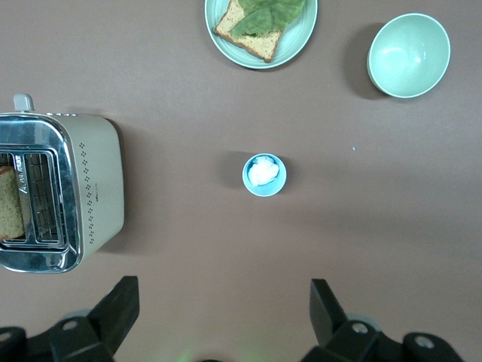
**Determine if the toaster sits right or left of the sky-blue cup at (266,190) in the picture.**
left

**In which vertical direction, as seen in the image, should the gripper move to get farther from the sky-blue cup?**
down

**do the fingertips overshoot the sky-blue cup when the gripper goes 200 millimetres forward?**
No.

